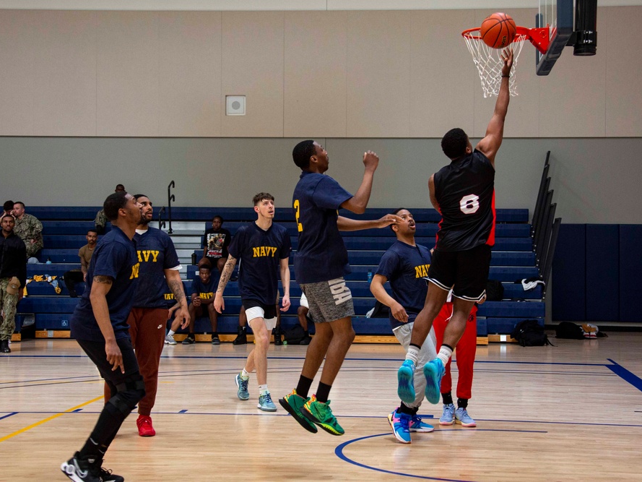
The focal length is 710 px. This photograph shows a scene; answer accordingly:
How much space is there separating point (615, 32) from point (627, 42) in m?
0.33

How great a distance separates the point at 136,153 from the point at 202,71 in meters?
2.44

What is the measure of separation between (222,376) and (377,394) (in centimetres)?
219

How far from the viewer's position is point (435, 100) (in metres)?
16.1

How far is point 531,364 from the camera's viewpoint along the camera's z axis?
389 inches

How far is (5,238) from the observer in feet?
34.8

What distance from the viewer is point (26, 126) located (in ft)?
54.0

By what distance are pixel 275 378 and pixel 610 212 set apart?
10.4 metres

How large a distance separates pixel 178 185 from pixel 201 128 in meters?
1.44

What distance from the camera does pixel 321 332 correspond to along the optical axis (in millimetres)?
4840

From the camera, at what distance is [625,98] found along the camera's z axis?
51.5 feet

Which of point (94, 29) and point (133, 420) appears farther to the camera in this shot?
point (94, 29)

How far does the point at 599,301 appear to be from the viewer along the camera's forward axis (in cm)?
1548

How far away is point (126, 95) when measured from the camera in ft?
53.8

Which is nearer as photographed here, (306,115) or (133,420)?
(133,420)

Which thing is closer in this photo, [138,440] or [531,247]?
[138,440]

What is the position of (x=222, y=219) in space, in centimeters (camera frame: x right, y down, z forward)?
(-209, -46, 1502)

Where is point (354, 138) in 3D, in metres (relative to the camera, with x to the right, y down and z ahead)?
(0.76, -2.35, 16.34)

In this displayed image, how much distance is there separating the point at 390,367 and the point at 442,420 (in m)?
3.65

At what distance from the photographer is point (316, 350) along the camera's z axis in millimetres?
4860

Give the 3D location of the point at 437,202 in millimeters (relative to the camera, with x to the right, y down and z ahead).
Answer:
(854, -281, 5241)
